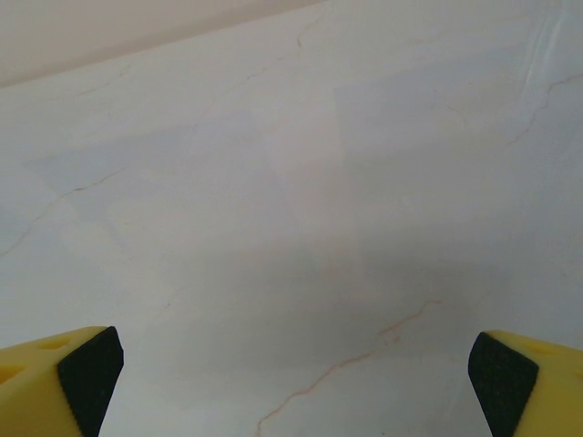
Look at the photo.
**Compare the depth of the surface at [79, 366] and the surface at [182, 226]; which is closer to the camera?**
surface at [79, 366]

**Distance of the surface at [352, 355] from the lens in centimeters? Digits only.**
17.8

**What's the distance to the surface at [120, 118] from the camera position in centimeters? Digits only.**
36.5

